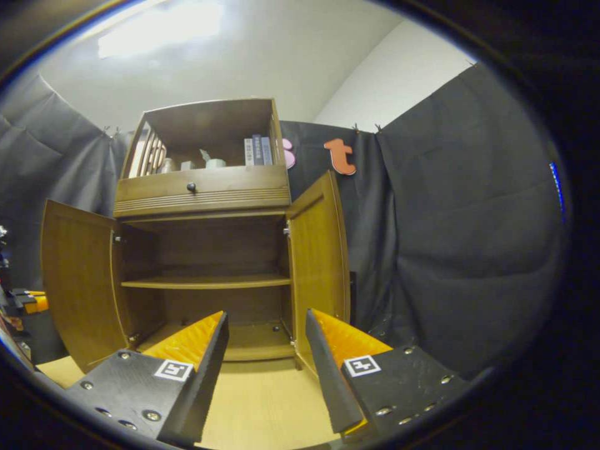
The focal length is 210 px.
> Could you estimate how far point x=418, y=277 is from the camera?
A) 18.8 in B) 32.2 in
B) 32.2 in
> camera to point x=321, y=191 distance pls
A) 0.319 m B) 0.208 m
A) 0.319 m
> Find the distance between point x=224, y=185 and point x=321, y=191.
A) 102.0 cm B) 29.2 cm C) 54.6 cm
B) 29.2 cm
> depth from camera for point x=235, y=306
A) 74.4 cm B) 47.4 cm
A) 74.4 cm
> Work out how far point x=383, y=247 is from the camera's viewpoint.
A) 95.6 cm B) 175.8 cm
A) 95.6 cm
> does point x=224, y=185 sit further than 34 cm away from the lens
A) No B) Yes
B) Yes
